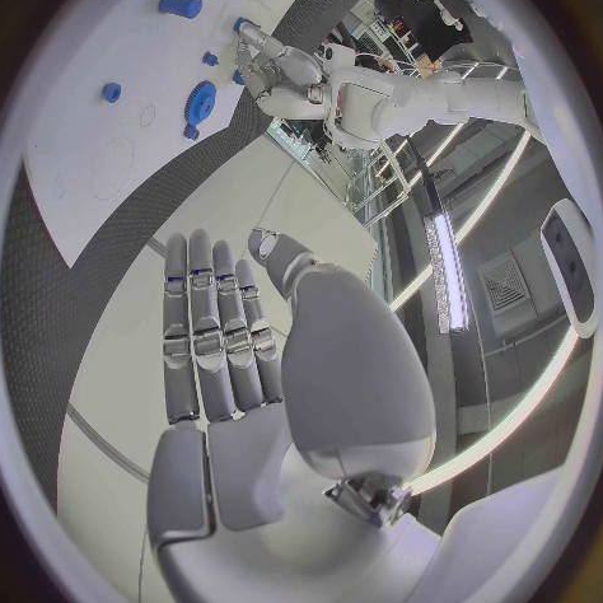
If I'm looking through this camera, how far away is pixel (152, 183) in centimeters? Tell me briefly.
The camera sees pixel (152, 183) at a depth of 19 centimetres.
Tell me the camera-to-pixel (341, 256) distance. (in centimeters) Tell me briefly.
The camera is separated from pixel (341, 256) by 152 centimetres.
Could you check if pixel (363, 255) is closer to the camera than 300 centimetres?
yes
